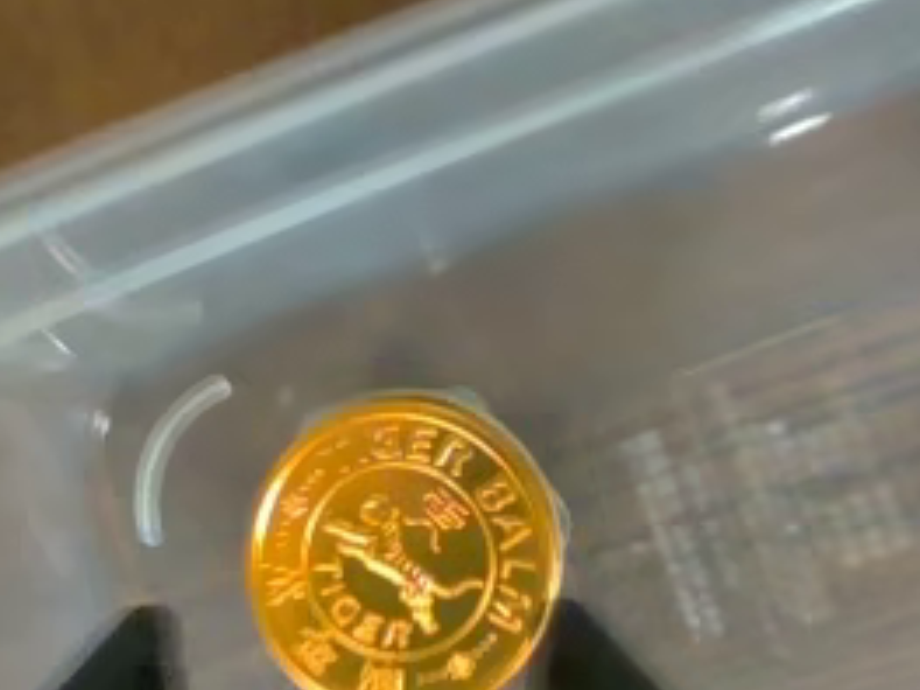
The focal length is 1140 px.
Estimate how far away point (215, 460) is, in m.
0.20
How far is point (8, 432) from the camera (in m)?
0.21
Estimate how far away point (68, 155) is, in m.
0.21
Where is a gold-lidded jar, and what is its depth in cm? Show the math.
Position in the image: (407, 544)
Endpoints: (246, 558), (561, 558)
Span in pixels = 561 - 246 = 315 px
True span ≈ 3.7 cm
Distance = focal length · true span / span in pixels = 1140 · 3.7 / 315 = 13.4 cm
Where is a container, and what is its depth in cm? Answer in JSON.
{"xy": [911, 201], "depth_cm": 19.5}
